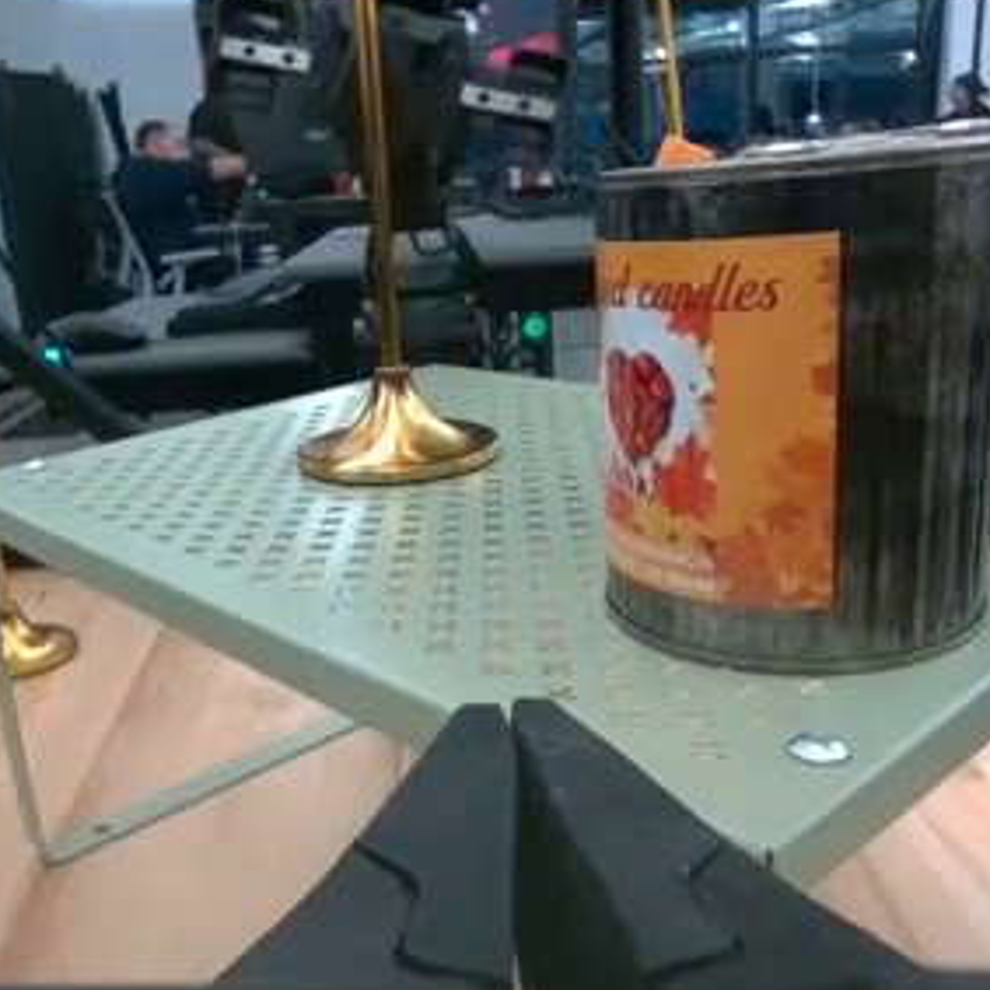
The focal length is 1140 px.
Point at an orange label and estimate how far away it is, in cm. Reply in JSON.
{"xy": [715, 306], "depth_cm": 19.2}
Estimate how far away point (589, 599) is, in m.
0.248
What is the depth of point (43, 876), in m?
0.427
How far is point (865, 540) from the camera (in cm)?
19.7
